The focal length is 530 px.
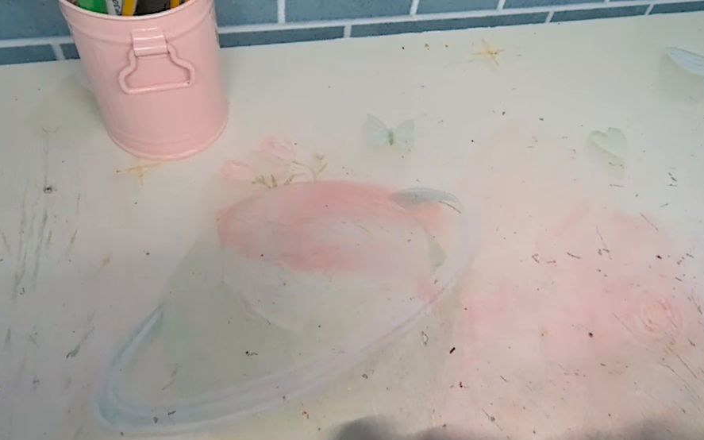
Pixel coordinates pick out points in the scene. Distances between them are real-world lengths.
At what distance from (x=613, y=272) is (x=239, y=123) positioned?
31.5 cm

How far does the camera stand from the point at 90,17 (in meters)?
0.32

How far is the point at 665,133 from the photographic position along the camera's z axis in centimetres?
48.7

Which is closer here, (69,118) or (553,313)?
(553,313)

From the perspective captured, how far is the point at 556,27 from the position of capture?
0.56m

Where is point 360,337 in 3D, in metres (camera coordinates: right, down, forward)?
(0.006, 0.074, 0.353)

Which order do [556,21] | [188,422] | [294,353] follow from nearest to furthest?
[188,422]
[294,353]
[556,21]

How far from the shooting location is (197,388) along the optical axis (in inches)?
12.81

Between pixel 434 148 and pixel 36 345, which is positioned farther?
pixel 434 148

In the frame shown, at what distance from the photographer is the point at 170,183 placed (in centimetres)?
40.5

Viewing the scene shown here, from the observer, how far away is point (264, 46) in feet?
1.62

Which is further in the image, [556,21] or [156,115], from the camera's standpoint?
[556,21]

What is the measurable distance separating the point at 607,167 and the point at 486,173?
112 millimetres

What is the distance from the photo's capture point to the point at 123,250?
0.37 meters

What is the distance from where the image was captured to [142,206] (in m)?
0.39

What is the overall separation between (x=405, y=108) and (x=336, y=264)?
16.1 centimetres

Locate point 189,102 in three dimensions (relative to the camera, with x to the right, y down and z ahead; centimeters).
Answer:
(-11.4, -7.5, 38.4)

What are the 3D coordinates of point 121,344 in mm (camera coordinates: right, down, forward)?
(-143, 73, 336)

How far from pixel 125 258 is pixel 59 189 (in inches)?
3.00

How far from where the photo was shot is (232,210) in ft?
1.30

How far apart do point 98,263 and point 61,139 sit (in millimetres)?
111

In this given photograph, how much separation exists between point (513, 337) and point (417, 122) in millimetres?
191

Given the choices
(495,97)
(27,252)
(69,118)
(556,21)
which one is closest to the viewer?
(27,252)
